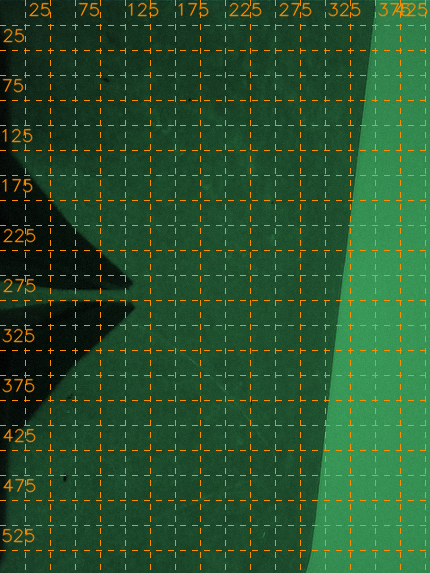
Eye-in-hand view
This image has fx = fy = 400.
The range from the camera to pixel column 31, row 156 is 22 centimetres.
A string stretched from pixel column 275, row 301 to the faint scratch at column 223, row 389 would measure 13 centimetres.
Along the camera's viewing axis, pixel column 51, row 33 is 22 centimetres out.
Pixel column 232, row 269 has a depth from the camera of 40 centimetres.
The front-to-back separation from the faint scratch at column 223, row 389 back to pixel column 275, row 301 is 8 centimetres.
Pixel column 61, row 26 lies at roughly 22 centimetres from the camera.
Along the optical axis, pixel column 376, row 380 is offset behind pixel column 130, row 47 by 40 centimetres.
